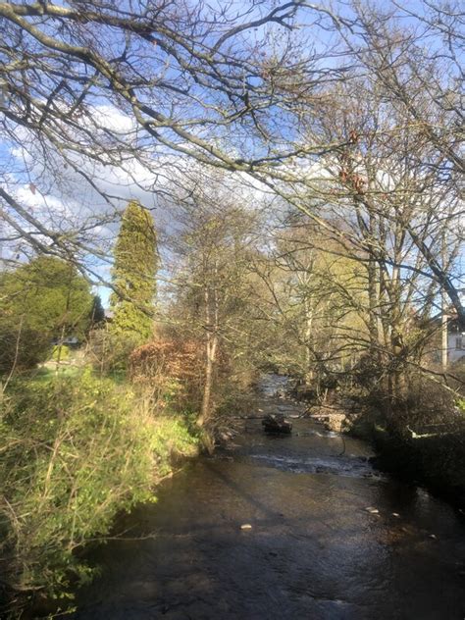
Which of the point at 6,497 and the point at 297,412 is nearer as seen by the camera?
the point at 6,497

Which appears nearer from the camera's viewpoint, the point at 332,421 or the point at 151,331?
the point at 332,421

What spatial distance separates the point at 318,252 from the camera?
457 inches

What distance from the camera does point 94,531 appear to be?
636 cm

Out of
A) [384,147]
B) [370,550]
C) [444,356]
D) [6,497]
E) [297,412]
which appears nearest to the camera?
[6,497]

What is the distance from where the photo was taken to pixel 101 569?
6.46 m

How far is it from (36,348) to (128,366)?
18.7 feet

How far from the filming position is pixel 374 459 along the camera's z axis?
13.4m

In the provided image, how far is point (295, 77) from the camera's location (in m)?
4.07

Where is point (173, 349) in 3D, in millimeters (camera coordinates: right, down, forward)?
(-1794, 1201, 14836)

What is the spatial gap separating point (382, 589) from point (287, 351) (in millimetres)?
5341

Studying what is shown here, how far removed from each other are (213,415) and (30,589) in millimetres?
9434

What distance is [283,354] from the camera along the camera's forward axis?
33.7ft

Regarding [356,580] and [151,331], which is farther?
[151,331]

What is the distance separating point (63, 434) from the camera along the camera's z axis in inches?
220

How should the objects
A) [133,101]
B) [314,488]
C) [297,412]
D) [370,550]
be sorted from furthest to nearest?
[297,412], [314,488], [370,550], [133,101]

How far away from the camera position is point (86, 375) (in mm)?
7277

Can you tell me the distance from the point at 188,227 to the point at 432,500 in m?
8.44

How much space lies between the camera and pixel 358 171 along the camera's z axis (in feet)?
17.3

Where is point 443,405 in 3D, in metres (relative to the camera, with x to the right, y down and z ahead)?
(4.49, 2.03, 10.42)

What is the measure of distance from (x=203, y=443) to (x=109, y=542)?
237 inches

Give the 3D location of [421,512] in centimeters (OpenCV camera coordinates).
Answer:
(369, 396, 959)

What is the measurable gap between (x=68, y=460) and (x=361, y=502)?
663 centimetres
